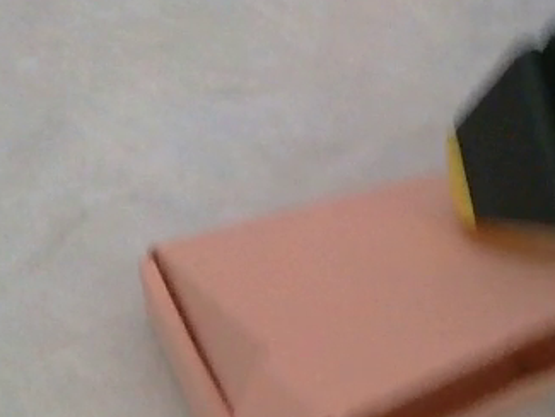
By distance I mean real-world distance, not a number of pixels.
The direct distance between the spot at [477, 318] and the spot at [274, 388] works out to 6.0 cm.
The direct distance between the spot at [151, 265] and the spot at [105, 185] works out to 9.7 cm.
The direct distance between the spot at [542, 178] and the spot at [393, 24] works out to 32.7 cm.
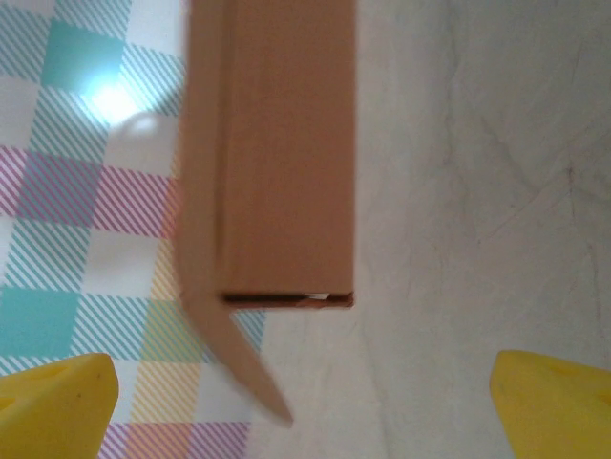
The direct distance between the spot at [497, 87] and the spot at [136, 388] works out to 55.3 cm.
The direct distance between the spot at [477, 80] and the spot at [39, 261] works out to 53.3 cm.
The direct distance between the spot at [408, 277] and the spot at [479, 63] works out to 14.6 cm.
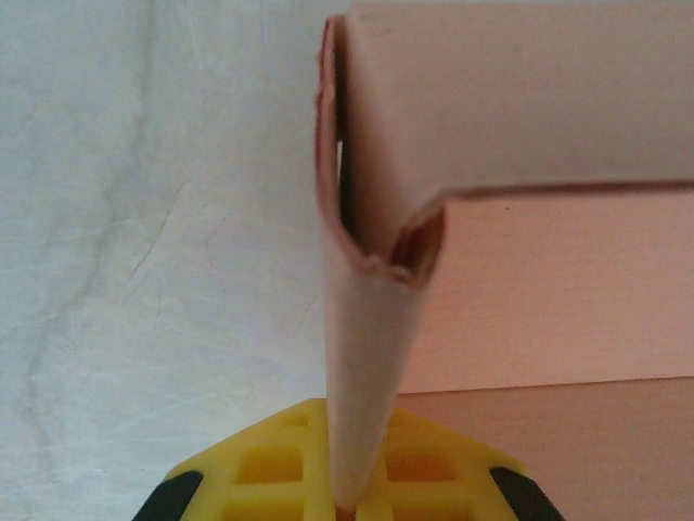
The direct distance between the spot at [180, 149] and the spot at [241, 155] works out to 1.8 cm.
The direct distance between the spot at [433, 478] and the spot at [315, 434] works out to 2.1 cm.
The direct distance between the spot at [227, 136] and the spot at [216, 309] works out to 6.1 cm.
